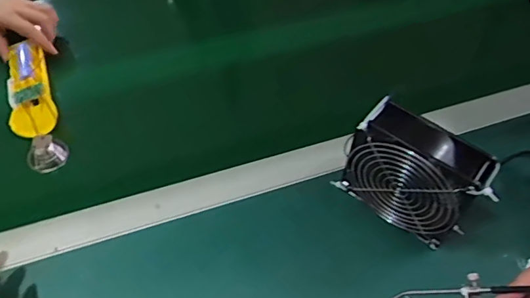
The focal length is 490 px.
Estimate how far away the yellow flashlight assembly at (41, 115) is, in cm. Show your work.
Edge pixels: (15, 44), (48, 173)
Physical size ≈ 16.6 cm
Size in the image = √((48 − 15)² + (173 − 44)²) = 133 px
Depth = focal length × physical size / size in the image = 490 × 16.6 / 133 = 61.2 cm
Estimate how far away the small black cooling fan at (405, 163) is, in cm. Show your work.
Edge pixels: (363, 119), (497, 201)
Physical size ≈ 15.5 cm
Size in the image = √((497 − 363)² + (201 − 119)²) = 157 px
Depth = focal length × physical size / size in the image = 490 × 15.5 / 157 = 48.4 cm
